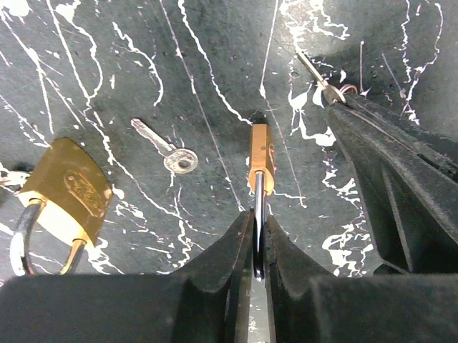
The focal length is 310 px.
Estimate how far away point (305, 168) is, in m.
0.19
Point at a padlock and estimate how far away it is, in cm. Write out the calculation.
Pixel: (64, 196)
Endpoints: (19, 198), (100, 227)
Size in the image = √((100 - 19)² + (227 - 198)²) = 86 px
Physical size ≈ 4.2 cm
Depth = focal length × physical size / size in the image = 310 × 4.2 / 86 = 15.1 cm
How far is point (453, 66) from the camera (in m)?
0.15
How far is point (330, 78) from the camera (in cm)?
15.0
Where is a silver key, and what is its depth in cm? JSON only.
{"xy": [179, 161], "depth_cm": 17.9}
